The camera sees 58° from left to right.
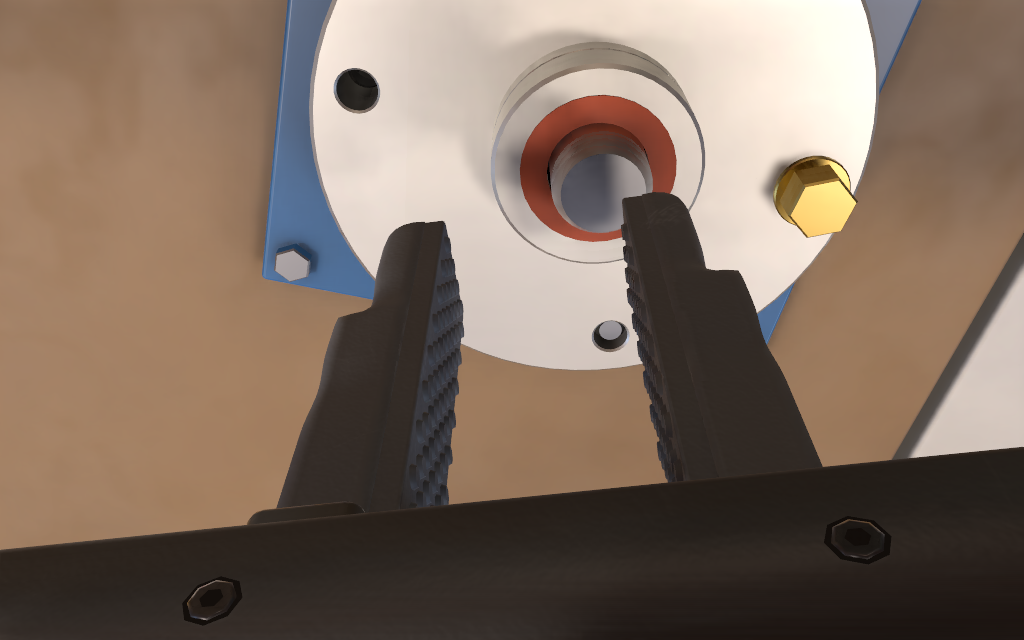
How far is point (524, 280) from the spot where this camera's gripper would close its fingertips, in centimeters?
5.7

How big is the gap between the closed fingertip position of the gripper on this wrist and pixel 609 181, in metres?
0.025

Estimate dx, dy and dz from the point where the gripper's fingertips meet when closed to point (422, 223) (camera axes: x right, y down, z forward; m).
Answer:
(-0.020, -0.005, -0.006)

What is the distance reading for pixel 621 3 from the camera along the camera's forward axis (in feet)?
0.610

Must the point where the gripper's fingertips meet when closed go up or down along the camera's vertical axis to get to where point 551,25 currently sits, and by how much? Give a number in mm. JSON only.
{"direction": "up", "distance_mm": 49}

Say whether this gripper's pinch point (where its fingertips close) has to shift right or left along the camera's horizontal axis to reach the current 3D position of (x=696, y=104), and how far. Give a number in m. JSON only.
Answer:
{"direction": "right", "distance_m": 0.035}

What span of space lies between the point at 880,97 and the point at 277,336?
0.621 feet

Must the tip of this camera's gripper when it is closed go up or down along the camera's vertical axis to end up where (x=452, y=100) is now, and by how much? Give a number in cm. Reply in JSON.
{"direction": "up", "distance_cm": 3.6}

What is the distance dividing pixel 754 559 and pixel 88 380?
0.907ft

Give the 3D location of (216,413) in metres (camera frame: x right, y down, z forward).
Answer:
(-0.098, 0.031, 0.305)

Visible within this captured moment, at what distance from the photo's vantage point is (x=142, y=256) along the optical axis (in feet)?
0.897

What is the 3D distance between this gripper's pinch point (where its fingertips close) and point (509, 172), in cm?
3.2

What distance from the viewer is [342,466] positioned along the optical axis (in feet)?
0.343

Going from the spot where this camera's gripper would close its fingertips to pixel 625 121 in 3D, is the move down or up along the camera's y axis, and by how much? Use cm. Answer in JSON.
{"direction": "up", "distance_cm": 2.8}

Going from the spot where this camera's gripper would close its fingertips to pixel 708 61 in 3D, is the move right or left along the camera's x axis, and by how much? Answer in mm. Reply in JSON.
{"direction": "right", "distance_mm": 36}

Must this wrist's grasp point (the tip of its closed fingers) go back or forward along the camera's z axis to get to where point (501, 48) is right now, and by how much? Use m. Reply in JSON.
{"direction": "forward", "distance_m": 0.027}

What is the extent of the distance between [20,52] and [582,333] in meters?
0.165

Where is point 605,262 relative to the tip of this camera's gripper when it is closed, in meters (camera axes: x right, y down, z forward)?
(0.015, -0.001, 0.036)

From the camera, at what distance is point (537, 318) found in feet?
0.741

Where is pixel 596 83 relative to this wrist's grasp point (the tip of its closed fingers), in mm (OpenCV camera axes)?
(12, -35, 15)
